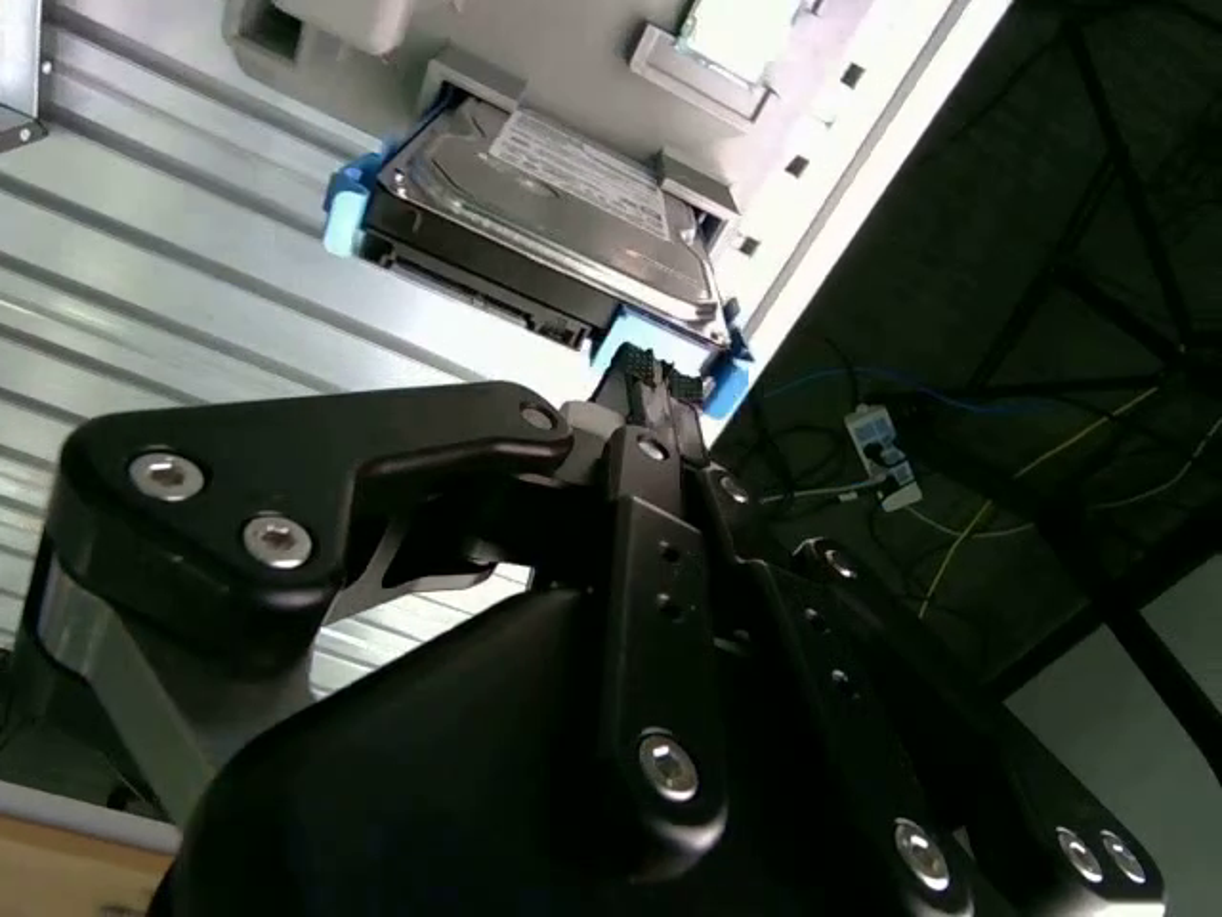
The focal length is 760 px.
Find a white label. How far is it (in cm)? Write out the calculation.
Location: (531, 144)
Opposite edges: (503, 130), (664, 210)
Apparent size = √((664 - 503)² + (210 - 130)²) = 180 px
Real size ≈ 6.0 cm
Distance from the camera = focal length × real size / apparent size = 760 × 6.0 / 180 = 25.3 cm
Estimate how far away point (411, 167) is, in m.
0.191
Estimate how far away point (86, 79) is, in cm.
30.7
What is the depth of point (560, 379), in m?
0.385
